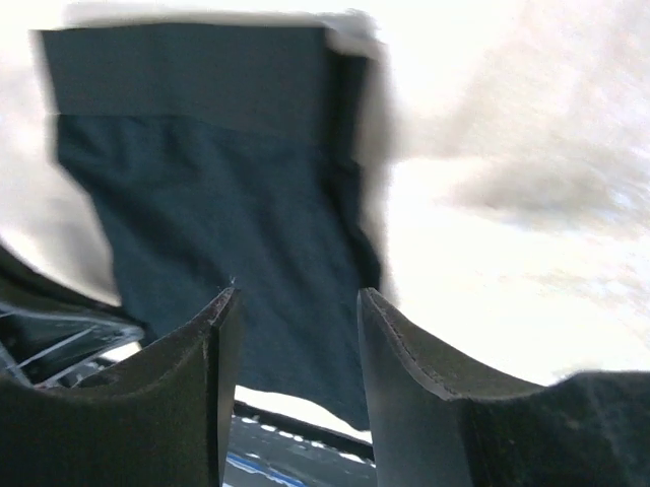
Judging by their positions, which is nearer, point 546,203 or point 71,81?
point 546,203

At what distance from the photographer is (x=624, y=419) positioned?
0.033 m

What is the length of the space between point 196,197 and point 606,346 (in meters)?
0.194

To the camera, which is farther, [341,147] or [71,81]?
[71,81]

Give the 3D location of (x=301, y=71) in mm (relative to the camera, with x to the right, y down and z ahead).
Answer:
(-9, -65, 168)

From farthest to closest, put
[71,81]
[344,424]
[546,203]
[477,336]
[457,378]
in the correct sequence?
[344,424] → [71,81] → [477,336] → [546,203] → [457,378]

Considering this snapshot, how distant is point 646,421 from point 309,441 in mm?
307

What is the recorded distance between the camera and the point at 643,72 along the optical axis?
0.408ft

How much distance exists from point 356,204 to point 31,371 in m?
0.248

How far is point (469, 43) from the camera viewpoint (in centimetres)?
13.9

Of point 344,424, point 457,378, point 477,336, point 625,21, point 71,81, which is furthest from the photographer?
point 344,424

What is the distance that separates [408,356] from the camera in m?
0.087

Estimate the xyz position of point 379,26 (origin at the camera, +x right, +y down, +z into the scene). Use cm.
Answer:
(1.8, -7.2, 14.8)

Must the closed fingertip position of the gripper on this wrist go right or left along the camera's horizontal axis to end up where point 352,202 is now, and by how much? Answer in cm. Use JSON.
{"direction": "right", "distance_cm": 2.0}

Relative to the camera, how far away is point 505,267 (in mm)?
175

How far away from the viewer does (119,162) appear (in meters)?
0.238

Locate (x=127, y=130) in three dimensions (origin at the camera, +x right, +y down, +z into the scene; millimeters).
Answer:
(-103, -59, 226)

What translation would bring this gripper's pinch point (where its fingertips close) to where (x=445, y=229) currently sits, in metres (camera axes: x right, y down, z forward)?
(0.056, -0.023, 0.028)

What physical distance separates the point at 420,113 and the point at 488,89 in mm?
23

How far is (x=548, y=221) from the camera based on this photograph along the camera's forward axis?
15.8cm

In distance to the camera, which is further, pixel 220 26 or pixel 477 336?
pixel 477 336

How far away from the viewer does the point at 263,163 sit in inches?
7.77

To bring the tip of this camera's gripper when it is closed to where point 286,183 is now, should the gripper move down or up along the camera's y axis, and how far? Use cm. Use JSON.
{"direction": "up", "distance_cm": 4.5}

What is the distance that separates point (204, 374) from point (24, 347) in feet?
0.838

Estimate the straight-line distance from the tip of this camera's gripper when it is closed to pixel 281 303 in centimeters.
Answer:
8.2

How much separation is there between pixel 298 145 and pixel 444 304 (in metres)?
0.094

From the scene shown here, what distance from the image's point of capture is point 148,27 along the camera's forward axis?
18.9cm
